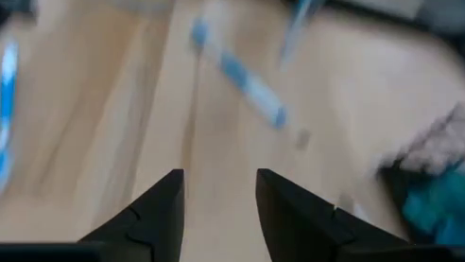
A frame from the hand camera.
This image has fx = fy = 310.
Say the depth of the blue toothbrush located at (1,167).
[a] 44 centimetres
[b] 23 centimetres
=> [b]
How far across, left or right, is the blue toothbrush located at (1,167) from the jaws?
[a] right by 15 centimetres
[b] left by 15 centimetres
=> [b]
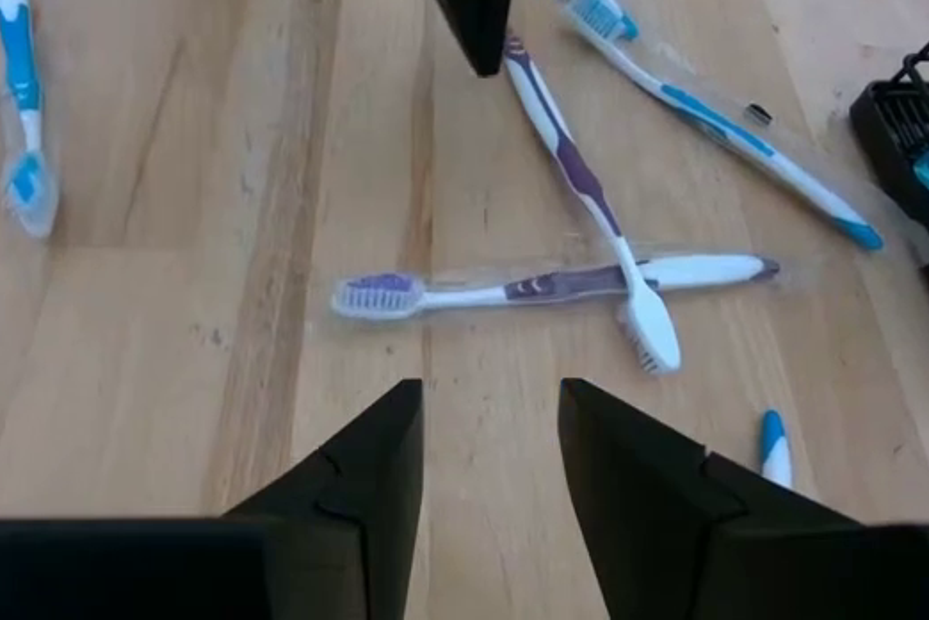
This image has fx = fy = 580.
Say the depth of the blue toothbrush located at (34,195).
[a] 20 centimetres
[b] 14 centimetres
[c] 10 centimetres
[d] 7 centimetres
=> [a]
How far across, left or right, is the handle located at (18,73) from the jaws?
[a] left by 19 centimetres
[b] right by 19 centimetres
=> [a]
